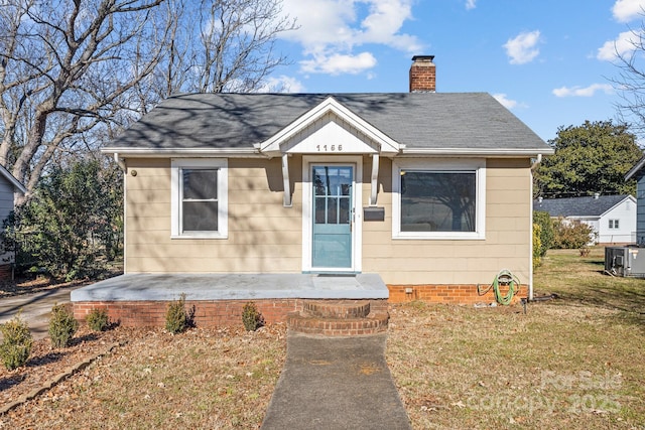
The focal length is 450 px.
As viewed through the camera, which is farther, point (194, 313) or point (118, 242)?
point (118, 242)

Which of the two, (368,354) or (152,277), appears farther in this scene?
(152,277)

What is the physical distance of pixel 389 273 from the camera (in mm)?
8367

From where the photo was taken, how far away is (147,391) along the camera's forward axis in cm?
436

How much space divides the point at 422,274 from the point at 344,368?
387 cm

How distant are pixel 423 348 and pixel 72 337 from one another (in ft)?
15.3

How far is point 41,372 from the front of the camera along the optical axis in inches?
196

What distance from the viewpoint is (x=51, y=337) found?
5859 mm

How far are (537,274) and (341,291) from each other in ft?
30.1

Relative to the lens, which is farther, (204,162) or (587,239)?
(587,239)

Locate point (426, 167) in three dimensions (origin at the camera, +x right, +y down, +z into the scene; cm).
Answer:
(194, -88, 838)

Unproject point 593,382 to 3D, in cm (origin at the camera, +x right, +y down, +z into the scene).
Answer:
(275, 170, 459)

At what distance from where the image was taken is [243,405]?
3986mm

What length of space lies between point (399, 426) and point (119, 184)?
496 inches

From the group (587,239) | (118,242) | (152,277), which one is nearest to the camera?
(152,277)

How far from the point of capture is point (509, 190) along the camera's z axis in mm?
8344

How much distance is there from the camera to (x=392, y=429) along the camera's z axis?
3.51 metres

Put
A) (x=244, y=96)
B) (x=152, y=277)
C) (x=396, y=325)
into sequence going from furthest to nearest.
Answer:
1. (x=244, y=96)
2. (x=152, y=277)
3. (x=396, y=325)

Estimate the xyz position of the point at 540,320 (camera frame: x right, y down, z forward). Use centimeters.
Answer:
(350, 170, 724)

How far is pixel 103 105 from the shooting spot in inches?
682

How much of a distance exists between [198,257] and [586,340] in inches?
253

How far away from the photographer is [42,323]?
7.64 meters

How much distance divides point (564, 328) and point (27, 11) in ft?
53.4
